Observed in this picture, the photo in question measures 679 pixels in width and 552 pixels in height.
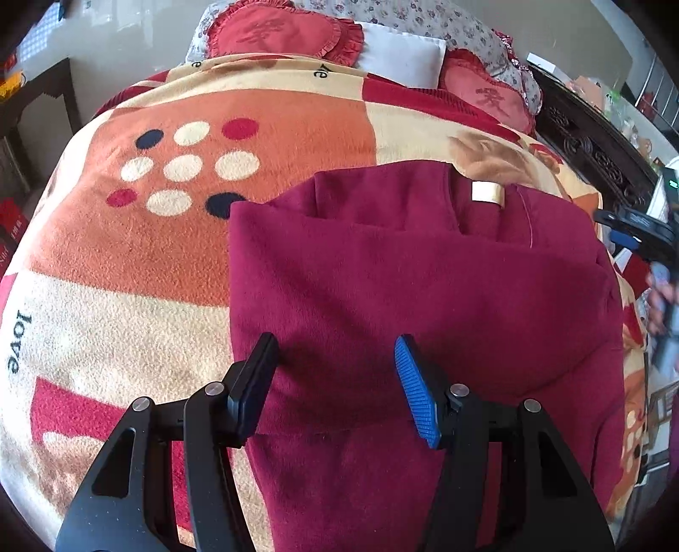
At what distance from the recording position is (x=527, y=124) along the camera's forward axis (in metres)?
0.591

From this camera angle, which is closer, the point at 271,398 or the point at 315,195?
the point at 271,398

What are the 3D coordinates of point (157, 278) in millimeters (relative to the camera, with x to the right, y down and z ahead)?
(-122, 0, 149)

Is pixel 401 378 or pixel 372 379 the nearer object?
pixel 401 378

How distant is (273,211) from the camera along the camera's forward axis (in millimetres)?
168

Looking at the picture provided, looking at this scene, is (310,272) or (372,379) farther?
(310,272)

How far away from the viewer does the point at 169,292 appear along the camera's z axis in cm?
14.8

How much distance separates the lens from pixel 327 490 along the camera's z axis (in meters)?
0.100

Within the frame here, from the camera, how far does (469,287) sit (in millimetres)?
159

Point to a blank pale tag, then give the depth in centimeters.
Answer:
(487, 193), 19.7 centimeters

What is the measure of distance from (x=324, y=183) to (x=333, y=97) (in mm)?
146

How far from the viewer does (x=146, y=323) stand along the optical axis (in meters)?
0.134

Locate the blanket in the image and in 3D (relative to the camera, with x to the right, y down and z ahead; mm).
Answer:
[127,263], at (-150, -10, 144)

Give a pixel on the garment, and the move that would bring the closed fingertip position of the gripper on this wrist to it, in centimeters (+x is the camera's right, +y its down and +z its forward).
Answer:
[403,289], offset (4.2, -2.8, 2.5)

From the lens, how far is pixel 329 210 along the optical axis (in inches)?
7.39

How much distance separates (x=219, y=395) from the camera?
0.074 m

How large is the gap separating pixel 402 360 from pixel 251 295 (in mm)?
88

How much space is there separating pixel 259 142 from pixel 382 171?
110mm

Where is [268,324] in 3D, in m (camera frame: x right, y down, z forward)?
(-0.036, 0.025, 0.135)

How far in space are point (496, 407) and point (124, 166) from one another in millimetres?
324
